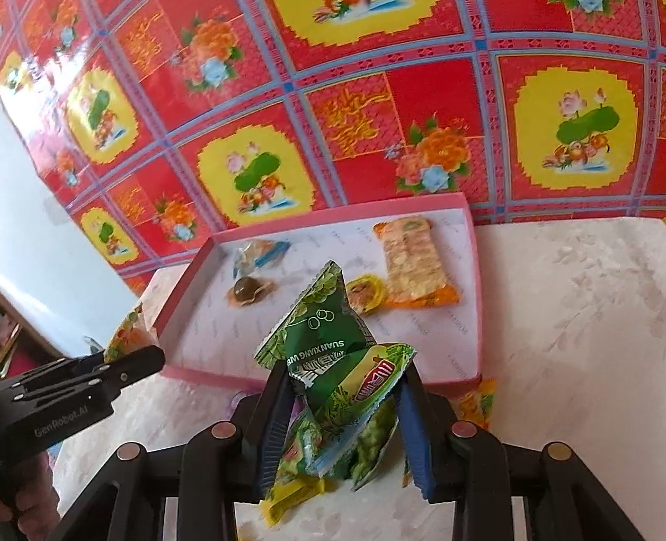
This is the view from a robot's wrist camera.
- camera-nearest of the surface at <144, 188> and the surface at <194, 52>: surface at <194, 52>
- the surface at <108, 270> depth (centimetres): 50.3
- the surface at <484, 76> observed depth (centimetres): 18.5
- the surface at <222, 501> vs the surface at <330, 145> farther: surface at <330, 145>
- camera-to-surface at <400, 144> distance (centimetres): 24.6
